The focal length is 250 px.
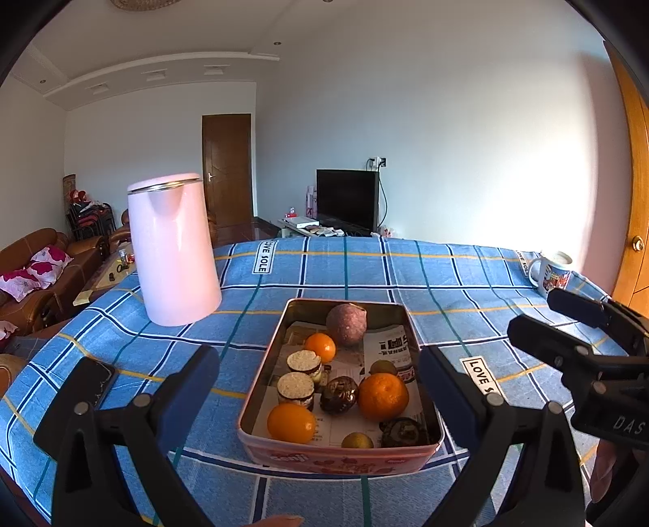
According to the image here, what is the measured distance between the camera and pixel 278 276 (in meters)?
0.45

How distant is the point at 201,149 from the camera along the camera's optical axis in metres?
3.44

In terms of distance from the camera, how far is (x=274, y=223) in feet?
12.44

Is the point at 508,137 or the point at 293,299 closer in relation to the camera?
the point at 293,299

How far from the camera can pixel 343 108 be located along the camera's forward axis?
1832mm

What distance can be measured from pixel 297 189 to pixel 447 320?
2850 mm

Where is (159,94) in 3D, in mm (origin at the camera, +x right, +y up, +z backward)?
(-2606, 3012, -2602)

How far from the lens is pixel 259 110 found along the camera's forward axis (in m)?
3.43

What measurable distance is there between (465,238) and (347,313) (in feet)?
4.35

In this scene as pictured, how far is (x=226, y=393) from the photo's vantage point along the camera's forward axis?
0.22 metres

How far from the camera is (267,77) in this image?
2943mm

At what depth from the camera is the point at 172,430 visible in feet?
0.19

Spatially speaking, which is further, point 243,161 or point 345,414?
point 243,161

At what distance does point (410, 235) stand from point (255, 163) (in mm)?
3484

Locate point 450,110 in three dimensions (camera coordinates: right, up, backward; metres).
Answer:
(0.786, 0.986, -1.063)

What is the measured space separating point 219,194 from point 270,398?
14.383 feet

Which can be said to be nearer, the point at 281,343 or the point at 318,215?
the point at 281,343
